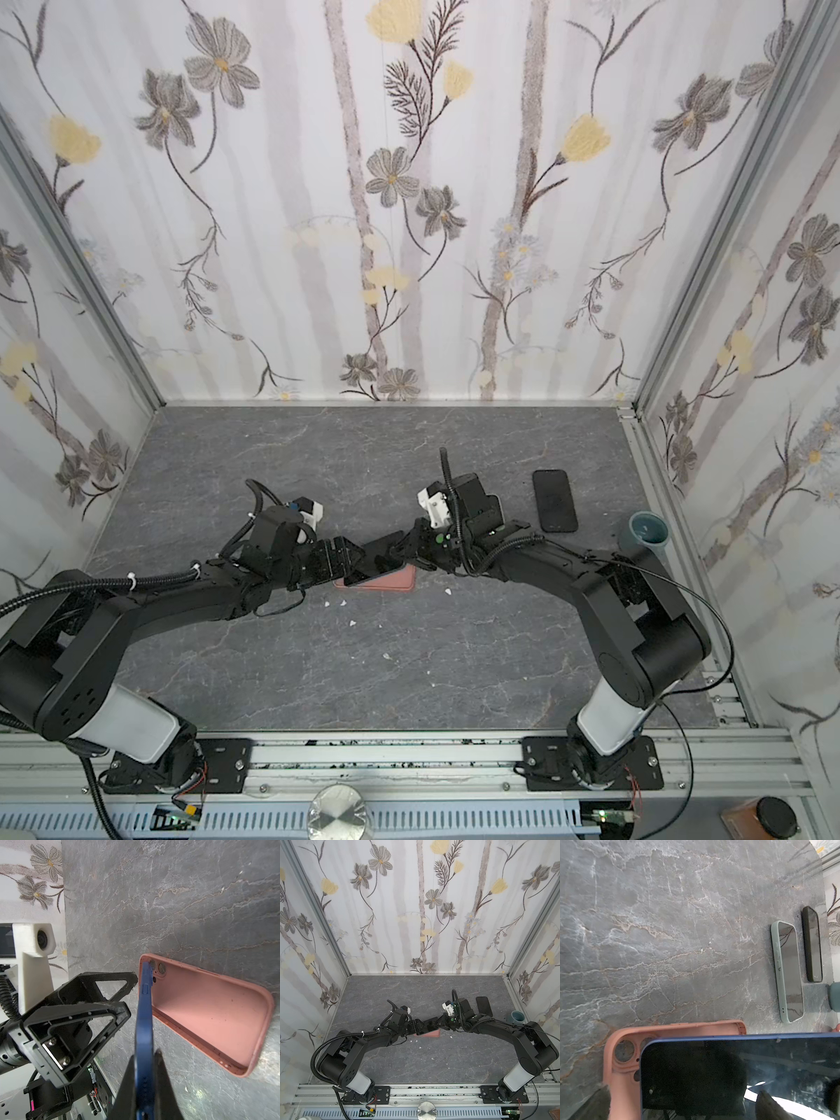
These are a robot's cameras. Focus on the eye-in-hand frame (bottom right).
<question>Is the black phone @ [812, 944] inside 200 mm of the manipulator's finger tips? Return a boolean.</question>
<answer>false</answer>
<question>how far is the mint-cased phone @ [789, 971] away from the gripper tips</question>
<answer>about 27 cm</answer>
